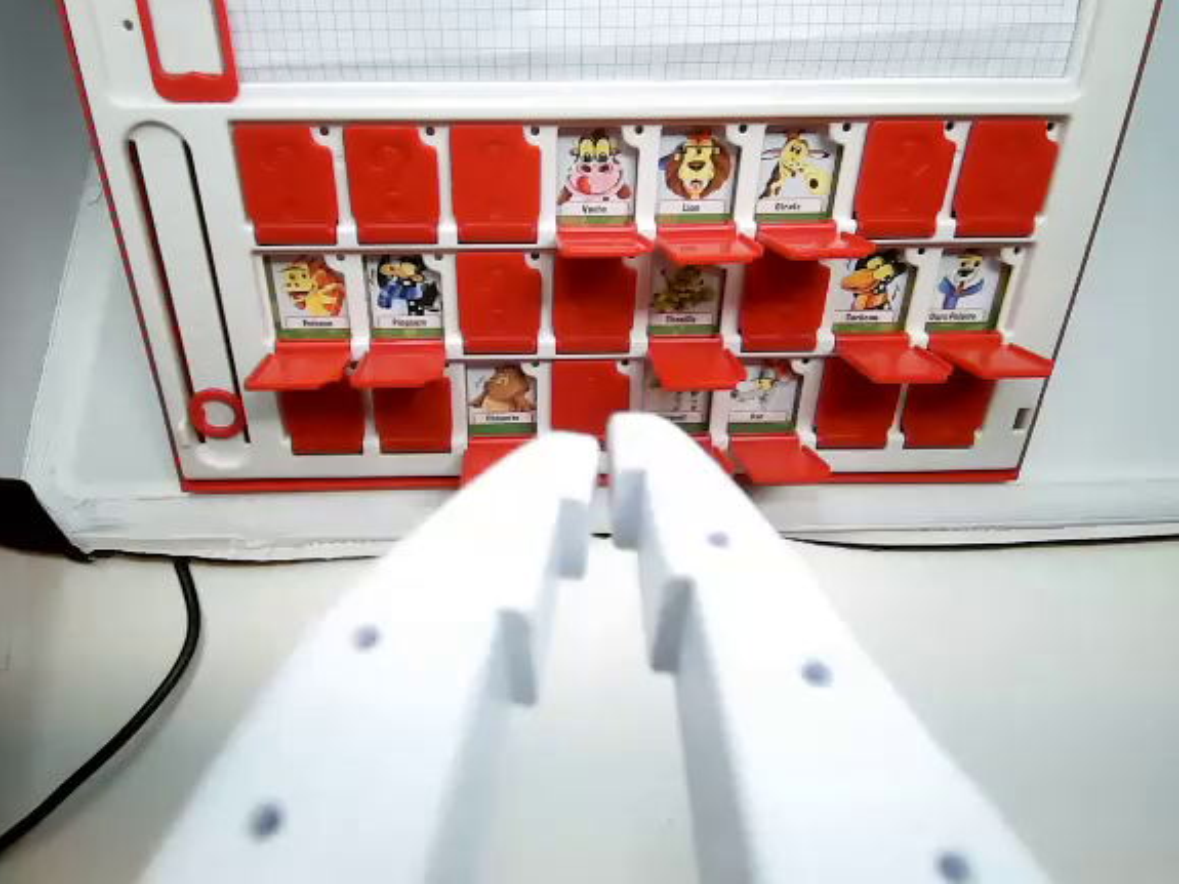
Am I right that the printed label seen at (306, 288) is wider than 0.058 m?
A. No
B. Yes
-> A.
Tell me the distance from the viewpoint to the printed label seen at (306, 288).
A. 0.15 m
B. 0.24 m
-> B.
